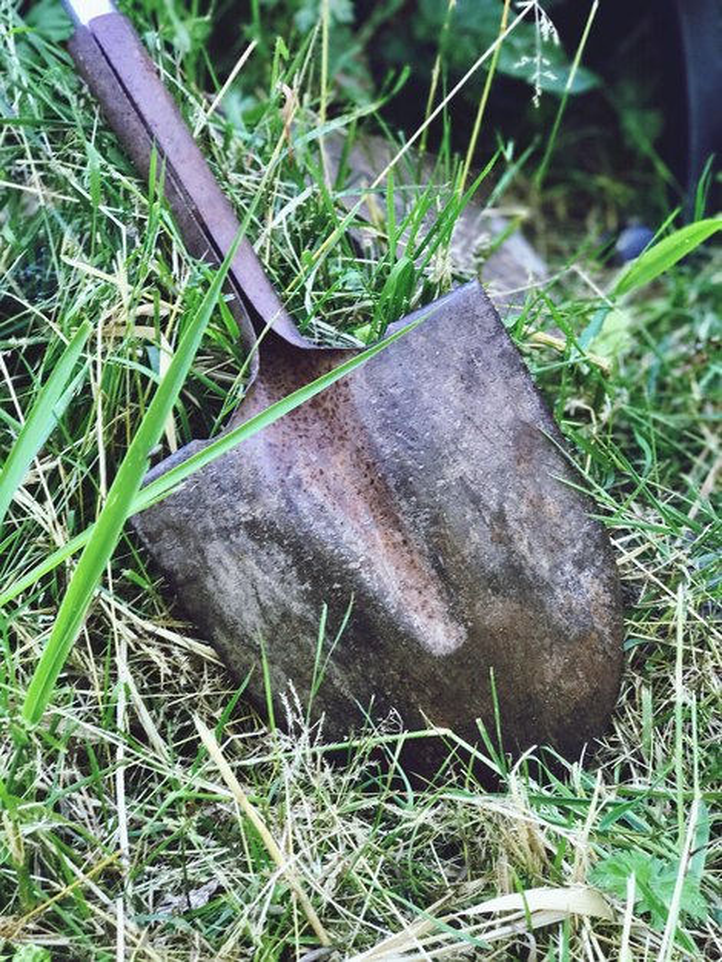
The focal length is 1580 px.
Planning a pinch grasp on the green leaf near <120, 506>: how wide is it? 12 mm.
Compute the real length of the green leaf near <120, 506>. 260 mm.
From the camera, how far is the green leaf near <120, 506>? 762 mm.
